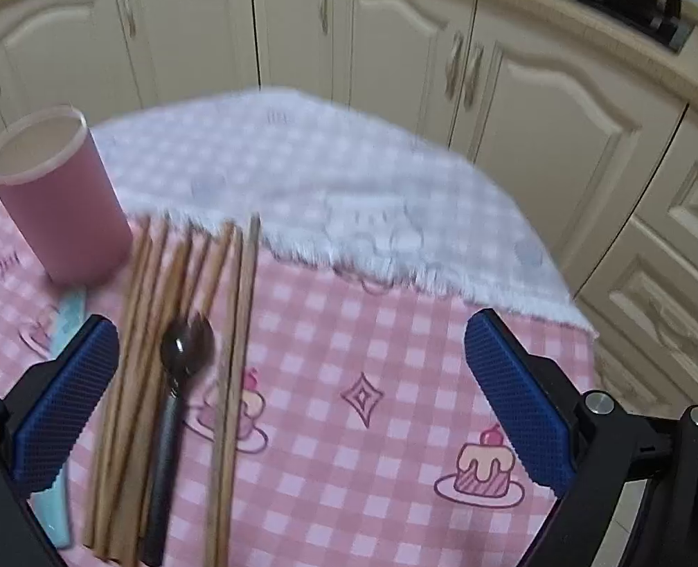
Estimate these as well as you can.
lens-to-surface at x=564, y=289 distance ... 305 mm.
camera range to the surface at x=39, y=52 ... 788 mm.
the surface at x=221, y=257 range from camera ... 303 mm.
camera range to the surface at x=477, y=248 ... 322 mm.
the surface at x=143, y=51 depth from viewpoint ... 1006 mm.
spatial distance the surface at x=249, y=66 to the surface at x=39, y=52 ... 726 mm.
